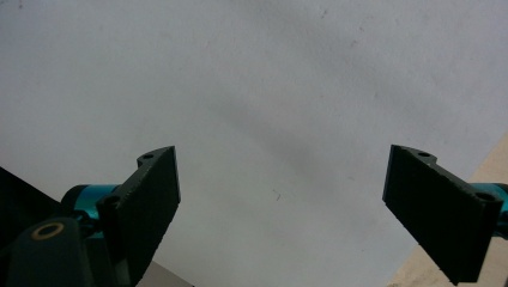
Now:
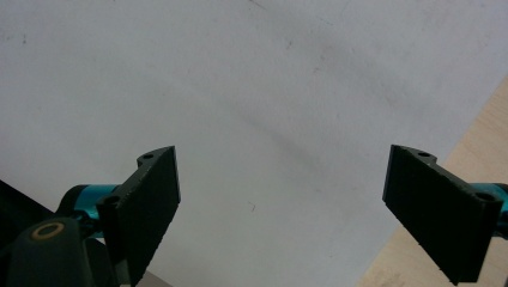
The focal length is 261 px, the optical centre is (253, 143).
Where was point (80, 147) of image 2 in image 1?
[89, 132]
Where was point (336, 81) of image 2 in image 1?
[374, 60]
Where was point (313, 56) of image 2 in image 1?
[349, 32]
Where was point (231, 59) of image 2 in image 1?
[258, 34]
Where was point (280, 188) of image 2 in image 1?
[310, 177]
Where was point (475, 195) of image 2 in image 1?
on the gripper
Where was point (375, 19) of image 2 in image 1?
out of view
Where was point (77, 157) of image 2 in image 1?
[85, 143]
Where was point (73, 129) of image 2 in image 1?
[81, 112]
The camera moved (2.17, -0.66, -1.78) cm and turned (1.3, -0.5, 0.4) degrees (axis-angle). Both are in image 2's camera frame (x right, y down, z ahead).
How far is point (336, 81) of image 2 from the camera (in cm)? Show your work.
Same point in image 1: (374, 60)
Lens distortion: small
Corrected for the turn = (374, 60) rotated by (-1.3, 0.5, -0.4) degrees = (375, 65)
Disparity in x = 375 − 336 = 39 px
Pixels from centre = 375 − 253 = 122 px
Depth = (focal length × move right − pixels from centre × move ahead) / disparity = (261 × 2.17 − 122 × (-1.78)) / 39 = (566.37 − (-217.16)) / 39 = 783.53 / 39 = 20.1 cm
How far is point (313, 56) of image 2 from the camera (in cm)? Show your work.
Same point in image 1: (349, 32)
Lens distortion: small
Corrected for the turn = (349, 32) rotated by (-1.3, 0.5, -0.4) degrees = (350, 38)
Disparity in x = 350 − 313 = 37 px
Pixels from centre = 350 − 253 = 97 px
Depth = (focal length × move right − pixels from centre × move ahead) / disparity = (261 × 2.17 − 97 × (-1.78)) / 37 = (566.37 − (-172.66)) / 37 = 739.03 / 37 = 20.0 cm
